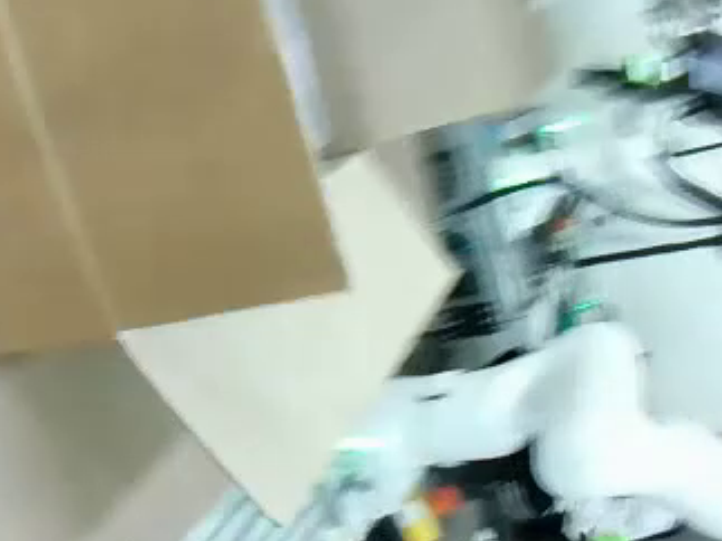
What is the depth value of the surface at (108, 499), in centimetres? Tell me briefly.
Looking through the camera, the surface at (108, 499) is about 48.4 cm away.

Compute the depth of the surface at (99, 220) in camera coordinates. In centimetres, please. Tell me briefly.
The surface at (99, 220) lies at roughly 35.2 cm from the camera.

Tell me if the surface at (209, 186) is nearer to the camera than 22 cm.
No

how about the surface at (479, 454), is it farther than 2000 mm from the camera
No

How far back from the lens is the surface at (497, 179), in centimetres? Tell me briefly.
Seen from the camera, the surface at (497, 179) lies at a depth of 188.8 cm.

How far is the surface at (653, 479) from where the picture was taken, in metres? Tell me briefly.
Seen from the camera, the surface at (653, 479) lies at a depth of 0.856 m.

